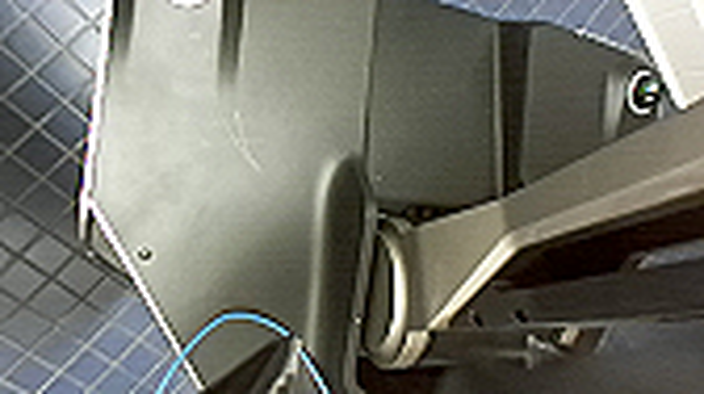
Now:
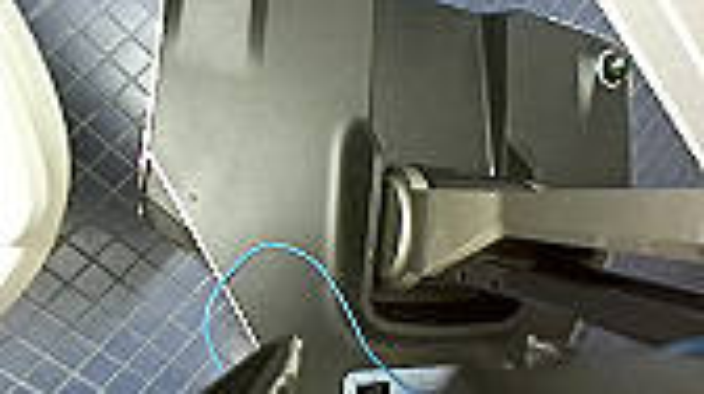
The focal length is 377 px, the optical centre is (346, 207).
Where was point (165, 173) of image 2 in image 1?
[110, 227]
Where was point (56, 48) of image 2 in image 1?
[1, 36]
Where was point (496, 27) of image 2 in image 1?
[517, 38]
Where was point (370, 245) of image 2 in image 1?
[358, 310]
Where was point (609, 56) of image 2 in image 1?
[643, 78]
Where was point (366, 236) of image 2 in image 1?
[353, 301]
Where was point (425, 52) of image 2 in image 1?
[432, 68]
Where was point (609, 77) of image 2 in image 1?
[639, 102]
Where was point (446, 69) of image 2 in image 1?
[455, 89]
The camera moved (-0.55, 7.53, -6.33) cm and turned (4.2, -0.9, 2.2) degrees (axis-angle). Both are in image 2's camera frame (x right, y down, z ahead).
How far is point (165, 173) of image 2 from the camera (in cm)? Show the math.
Same point in image 1: (110, 227)
Lens distortion: small
Corrected for the turn = (110, 227) rotated by (-4.2, 0.9, -2.2) degrees = (118, 263)
Shift in y = 263 − 173 = 90 px
Pixels from centre = 263 − 207 = 56 px
Depth = (focal length × move down − pixels from centre × move ahead) / shift = (377 × 7.53 − 56 × (-6.33)) / 90 = (2838.81 − (-354.48)) / 90 = 3193.29 / 90 = 35.5 cm
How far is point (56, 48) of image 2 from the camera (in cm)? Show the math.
Same point in image 1: (1, 36)
Lens distortion: small
Corrected for the turn = (1, 36) rotated by (-4.2, 0.9, -2.2) degrees = (16, 83)
Shift in x = 16 − 56 = -40 px
Pixels from centre = 16 − 346 = -330 px
Depth = (focal length × move right − pixels from centre × move ahead) / shift = (377 × (-0.55) − (-330) × (-6.33)) / (-40) = (-207.35 − 2088.9) / (-40) = -2296.25 / (-40) = 57.4 cm
